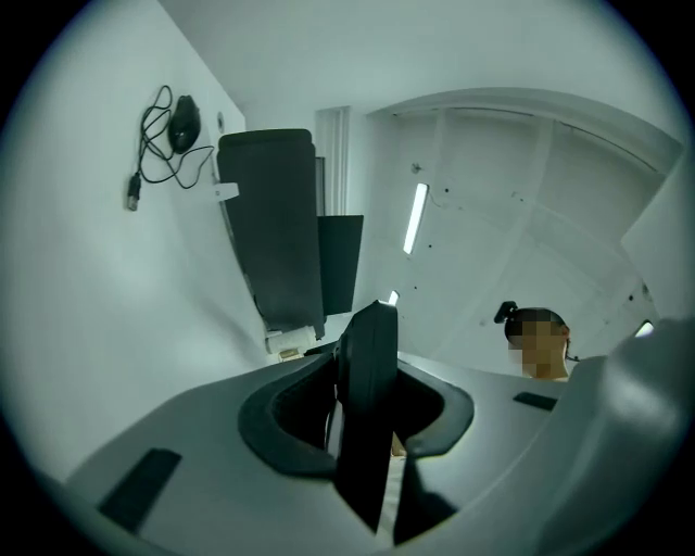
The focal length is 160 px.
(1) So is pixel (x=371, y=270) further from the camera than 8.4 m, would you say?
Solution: no
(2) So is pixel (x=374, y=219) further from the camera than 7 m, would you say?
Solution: no
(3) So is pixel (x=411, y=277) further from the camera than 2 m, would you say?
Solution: yes
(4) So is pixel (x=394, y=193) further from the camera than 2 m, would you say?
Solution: yes
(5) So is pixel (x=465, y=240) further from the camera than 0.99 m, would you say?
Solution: yes
